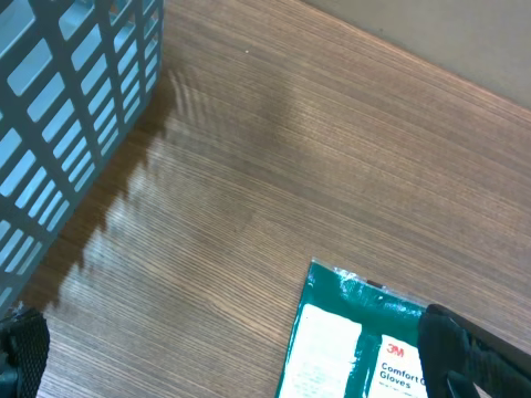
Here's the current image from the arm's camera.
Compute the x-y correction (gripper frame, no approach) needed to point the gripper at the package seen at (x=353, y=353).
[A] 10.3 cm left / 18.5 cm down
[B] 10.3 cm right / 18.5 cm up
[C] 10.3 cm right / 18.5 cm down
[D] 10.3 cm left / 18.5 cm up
C
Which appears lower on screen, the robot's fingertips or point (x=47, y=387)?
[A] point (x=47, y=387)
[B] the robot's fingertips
A
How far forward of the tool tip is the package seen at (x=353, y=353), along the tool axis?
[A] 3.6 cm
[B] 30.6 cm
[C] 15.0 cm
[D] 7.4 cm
C
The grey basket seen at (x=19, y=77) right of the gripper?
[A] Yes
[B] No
B
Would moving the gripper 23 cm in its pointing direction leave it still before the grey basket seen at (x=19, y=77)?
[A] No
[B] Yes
A
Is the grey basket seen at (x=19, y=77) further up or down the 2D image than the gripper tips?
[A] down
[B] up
B
